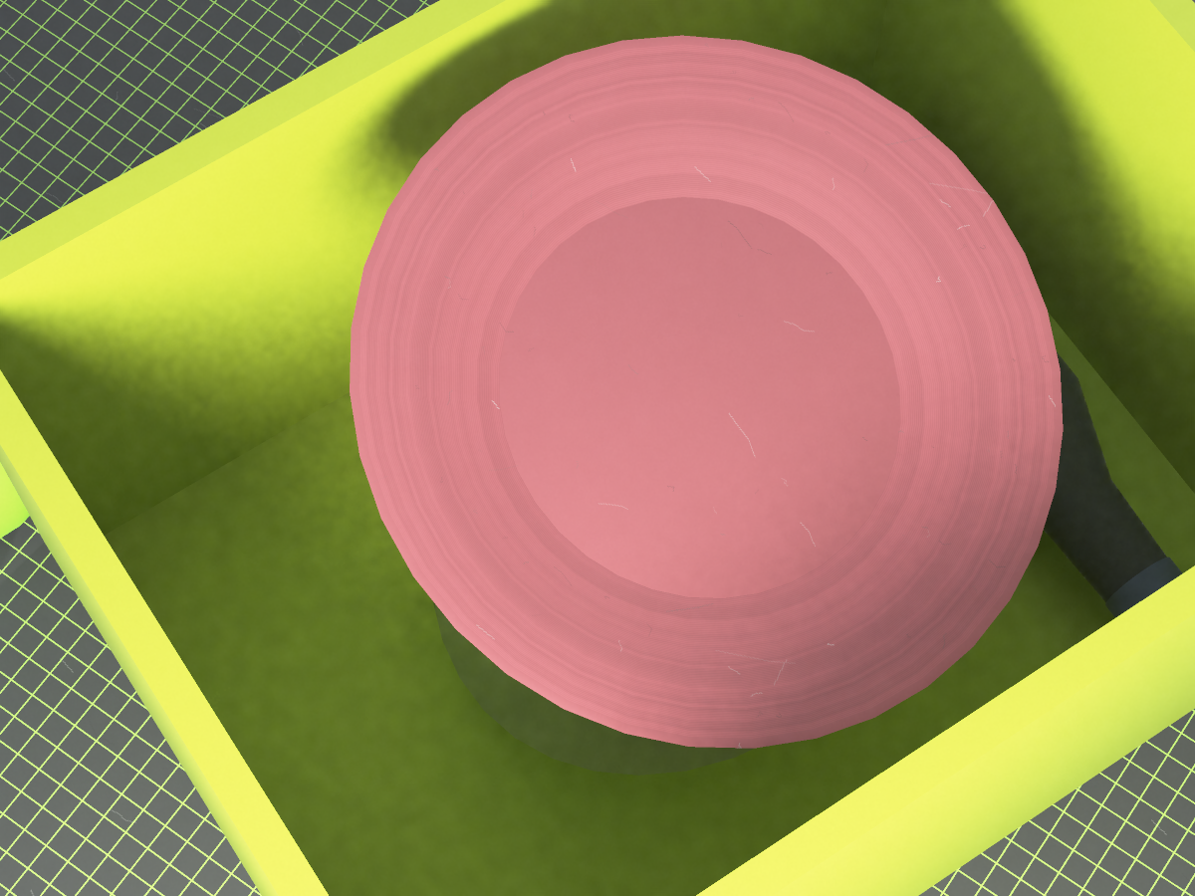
1. Please report how much more distance separates the camera from the point at (899, 759) than from the point at (812, 407). Report lengths in mm. Answer in JSON.
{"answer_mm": 123}
2. Could you tell me how far apart the plate at (706, 391) and the point at (857, 3) really are? Report lengths in mm. Answer in JSON.
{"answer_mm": 236}
3. Estimate depth: the point at (857, 3). Report lengths in mm. Answer in JSON.
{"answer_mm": 969}
4. If I'm looking through this camera, how far away is the plate at (706, 391)? Report lengths in mm. Answer in JSON.
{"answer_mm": 805}
5. Range to the point at (200, 388)? Report lengths in mm. Answer in JSON.
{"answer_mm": 909}
6. Report the point-to-point distance between the point at (27, 361) and the point at (200, 388). Report lengths in mm. Answer in JSON.
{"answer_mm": 101}
7. At what distance from the camera does the point at (455, 277) appear? Report lengths in mm. Answer in JSON.
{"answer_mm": 787}
